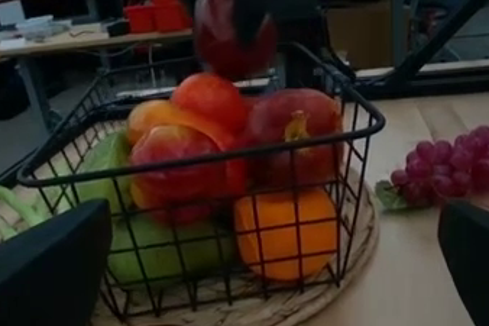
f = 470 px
The up/down offset of the green pear-like fruit at (156, 247) from the tool axis, in the tool frame, is 11.4 cm down.
From the end effector fingertips to the large orange-red fruit at (207, 96) it is 25.4 cm.
In the gripper's forward direction, the gap from the tips to the green pear-like fruit at (156, 247) measures 17.0 cm.
Compared with the fingertips, the green pear-like fruit at (156, 247) sits off to the side by 6.7 cm left.
